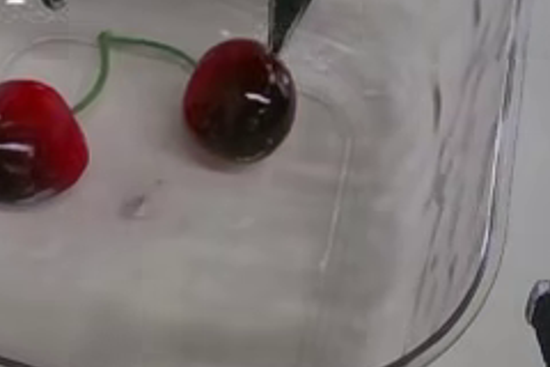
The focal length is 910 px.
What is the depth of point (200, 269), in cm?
24.2
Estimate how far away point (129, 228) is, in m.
0.247
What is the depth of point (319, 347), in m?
0.230
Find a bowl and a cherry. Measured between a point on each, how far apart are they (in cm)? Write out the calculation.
Bowl: pixel (191, 317), depth ≈ 23.5 cm
Cherry: pixel (21, 141), depth ≈ 23.6 cm
Gap in the image plane ≈ 6.4 cm
Depth gap = 23.6 − 23.5 = 0.1 cm
Total distance = √(gap in the image plane² + depth gap²) = √(6.4² + 0.1²) = 6.4 cm
